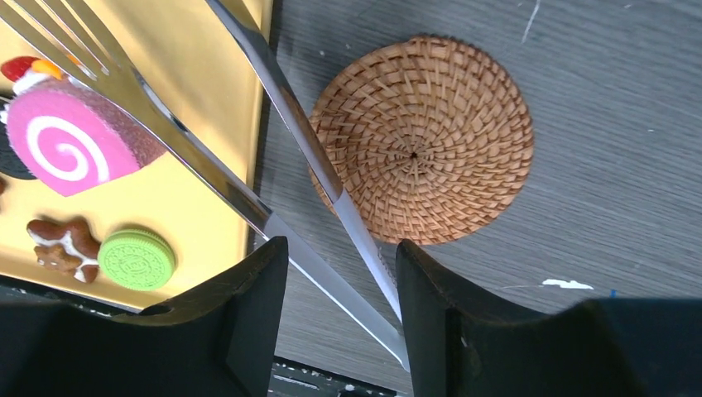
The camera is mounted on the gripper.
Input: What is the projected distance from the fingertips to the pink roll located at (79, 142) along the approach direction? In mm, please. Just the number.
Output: 36
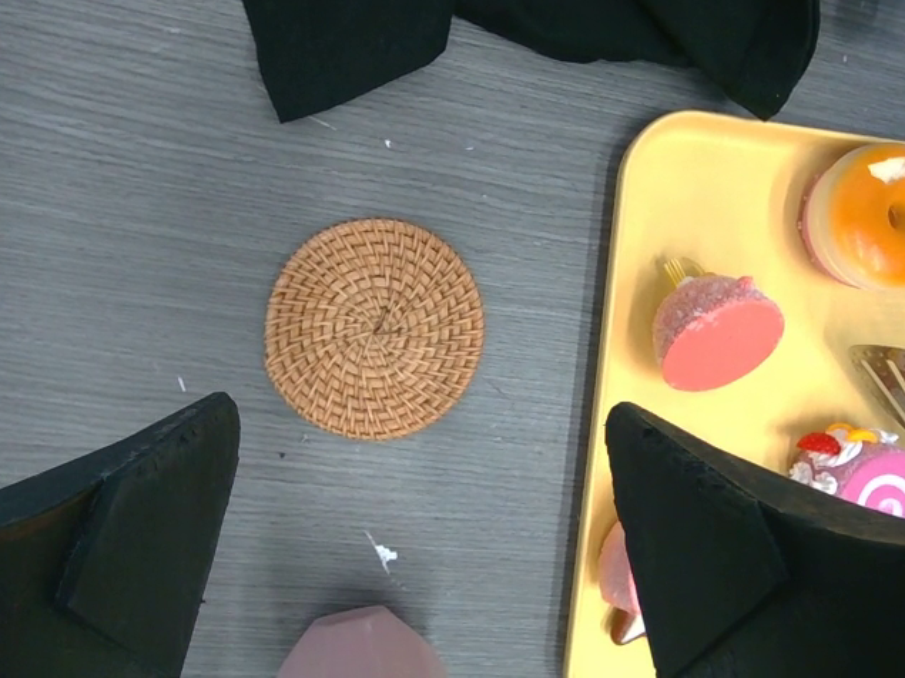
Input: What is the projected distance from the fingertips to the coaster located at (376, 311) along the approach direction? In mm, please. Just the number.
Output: 102
